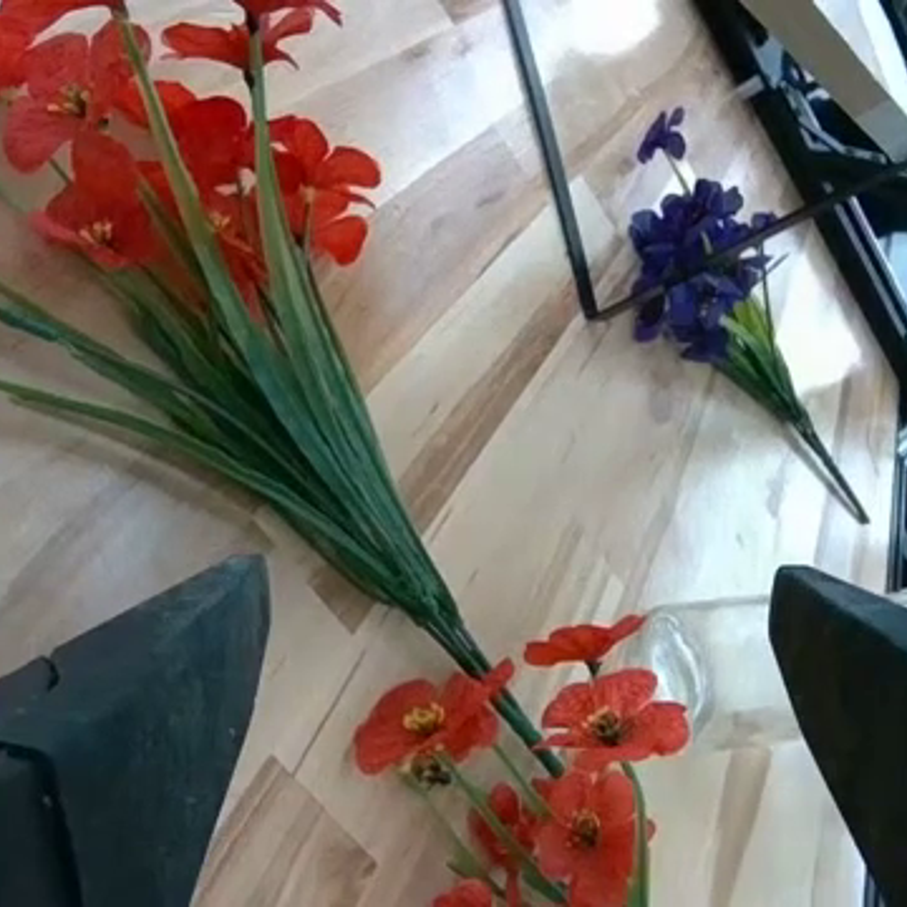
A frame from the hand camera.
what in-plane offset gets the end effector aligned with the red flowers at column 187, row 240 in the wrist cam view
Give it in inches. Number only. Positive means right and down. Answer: -2.9, -1.5
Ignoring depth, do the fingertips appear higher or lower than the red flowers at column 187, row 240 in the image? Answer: lower
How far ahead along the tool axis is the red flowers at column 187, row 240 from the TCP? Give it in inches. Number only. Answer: 4.0
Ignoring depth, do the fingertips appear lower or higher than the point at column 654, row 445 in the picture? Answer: lower
